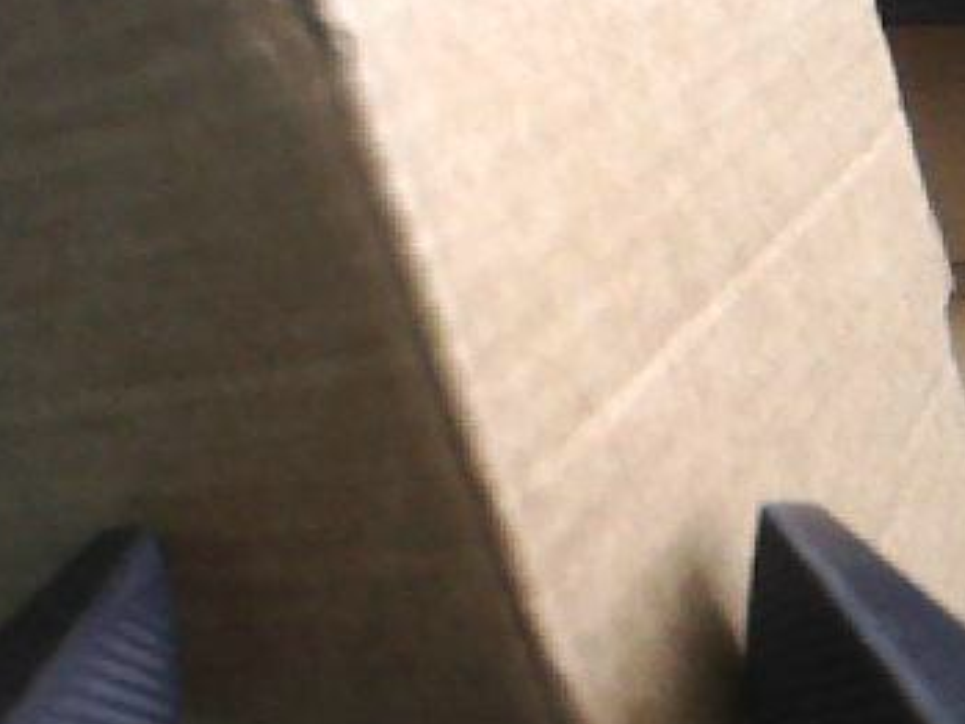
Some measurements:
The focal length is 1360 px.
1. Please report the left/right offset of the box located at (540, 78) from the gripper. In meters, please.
Looks like 0.007 meters to the right.
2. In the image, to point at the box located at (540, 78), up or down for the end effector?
Go up to aim at the box located at (540, 78).
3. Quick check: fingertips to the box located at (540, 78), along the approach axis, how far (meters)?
About 0.012 meters along the axis.
